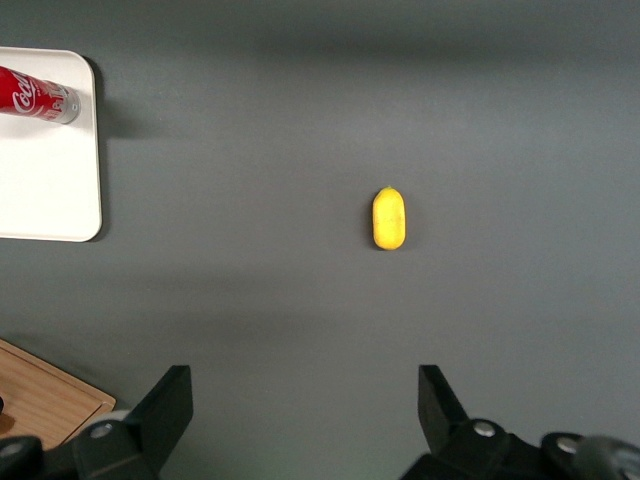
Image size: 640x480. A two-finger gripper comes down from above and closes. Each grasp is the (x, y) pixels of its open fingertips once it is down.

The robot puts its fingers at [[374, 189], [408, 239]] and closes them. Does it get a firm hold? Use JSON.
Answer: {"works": true}

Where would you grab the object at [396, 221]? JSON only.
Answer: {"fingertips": [[364, 218], [408, 216]]}

